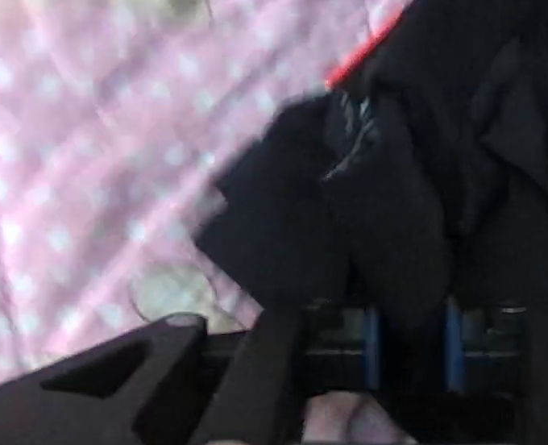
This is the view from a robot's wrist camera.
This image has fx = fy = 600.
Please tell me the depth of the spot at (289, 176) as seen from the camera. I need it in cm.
Close to 15.8 centimetres.
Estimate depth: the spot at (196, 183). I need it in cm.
Depth: 15.6 centimetres.
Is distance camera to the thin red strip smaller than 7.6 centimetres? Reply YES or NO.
NO
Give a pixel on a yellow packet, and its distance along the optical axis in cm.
I can't find the yellow packet in this picture.
